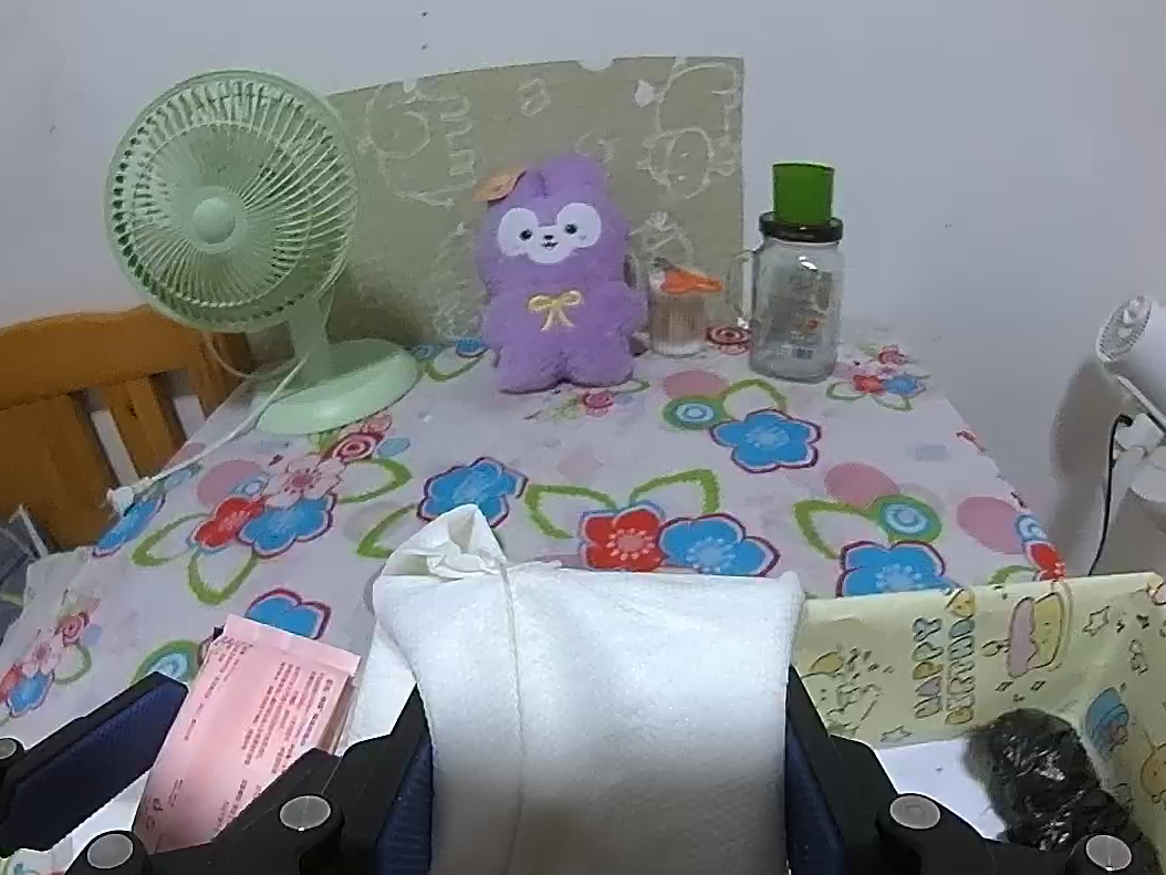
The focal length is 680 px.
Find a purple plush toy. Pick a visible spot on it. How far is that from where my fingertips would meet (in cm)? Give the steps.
Where the fingertips would meet: at (614, 697), depth ~ 12.9 cm
Purple plush toy: at (561, 318), depth ~ 56.0 cm
Forward = object depth - fingertip depth = 56.0 - 12.9 = 43.1 cm
Right of the fingertips ~ -4.1 cm
Down from the fingertips ~ -19.8 cm
Total distance = sqrt(forward**2 + right**2 + down**2) = sqrt(43.1**2 + (-4.1)**2 + (-19.8)**2) = 47.6 cm
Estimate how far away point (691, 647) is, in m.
0.103
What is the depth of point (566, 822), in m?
0.095
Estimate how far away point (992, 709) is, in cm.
25.0
